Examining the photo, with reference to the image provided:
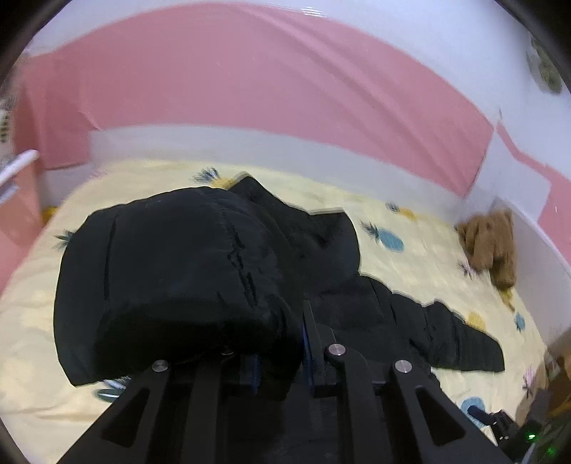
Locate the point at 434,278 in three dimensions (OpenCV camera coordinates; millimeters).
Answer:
(462, 92, 546)

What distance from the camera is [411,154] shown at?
2.232ft

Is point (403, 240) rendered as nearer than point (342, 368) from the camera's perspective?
No

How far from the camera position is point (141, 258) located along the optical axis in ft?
0.227

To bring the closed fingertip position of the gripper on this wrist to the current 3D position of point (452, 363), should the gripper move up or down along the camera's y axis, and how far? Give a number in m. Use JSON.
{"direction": "down", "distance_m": 0.176}

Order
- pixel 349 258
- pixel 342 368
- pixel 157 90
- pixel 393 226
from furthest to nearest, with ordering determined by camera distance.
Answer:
pixel 393 226 > pixel 157 90 > pixel 349 258 > pixel 342 368

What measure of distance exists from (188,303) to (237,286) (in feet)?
0.057

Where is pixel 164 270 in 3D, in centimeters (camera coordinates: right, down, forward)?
(-4.1, 0.7, 6.8)

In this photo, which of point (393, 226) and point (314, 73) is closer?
point (314, 73)

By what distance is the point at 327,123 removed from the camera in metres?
0.612

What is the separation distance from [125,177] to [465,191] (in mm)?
1428

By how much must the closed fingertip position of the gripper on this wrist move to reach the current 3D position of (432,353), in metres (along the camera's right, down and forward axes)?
(0.258, 0.146, 0.148)

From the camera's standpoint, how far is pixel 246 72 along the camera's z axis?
1.600ft

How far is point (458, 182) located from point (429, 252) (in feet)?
1.512

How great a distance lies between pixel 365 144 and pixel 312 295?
589 mm

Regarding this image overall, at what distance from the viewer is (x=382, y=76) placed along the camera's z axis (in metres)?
0.497

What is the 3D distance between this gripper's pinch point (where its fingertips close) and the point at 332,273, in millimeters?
255

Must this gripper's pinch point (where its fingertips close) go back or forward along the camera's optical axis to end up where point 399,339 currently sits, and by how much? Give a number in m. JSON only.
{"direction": "forward", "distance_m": 0.176}

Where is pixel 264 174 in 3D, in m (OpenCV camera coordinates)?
(-0.060, -0.245, 0.692)

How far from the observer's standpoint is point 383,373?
62 mm

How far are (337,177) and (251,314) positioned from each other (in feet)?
2.468

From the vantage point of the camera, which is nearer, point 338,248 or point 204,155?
point 338,248

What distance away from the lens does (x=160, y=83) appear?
459mm

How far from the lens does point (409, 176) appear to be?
740 mm

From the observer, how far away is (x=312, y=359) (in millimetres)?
68

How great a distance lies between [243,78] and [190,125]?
0.736ft

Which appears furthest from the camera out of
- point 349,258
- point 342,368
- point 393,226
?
point 393,226
